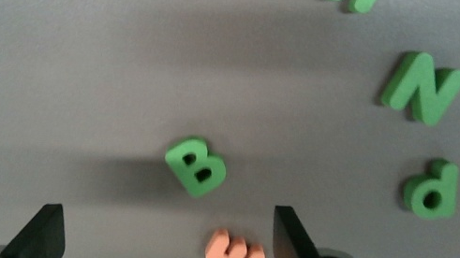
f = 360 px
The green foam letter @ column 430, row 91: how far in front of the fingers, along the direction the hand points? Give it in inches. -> Around 1.0 inches.
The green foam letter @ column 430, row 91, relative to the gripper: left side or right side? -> Right.
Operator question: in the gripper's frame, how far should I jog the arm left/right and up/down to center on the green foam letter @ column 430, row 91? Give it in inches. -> 5.2 inches to the right; 2.3 inches up.
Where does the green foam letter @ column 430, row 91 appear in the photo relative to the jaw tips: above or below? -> Above.
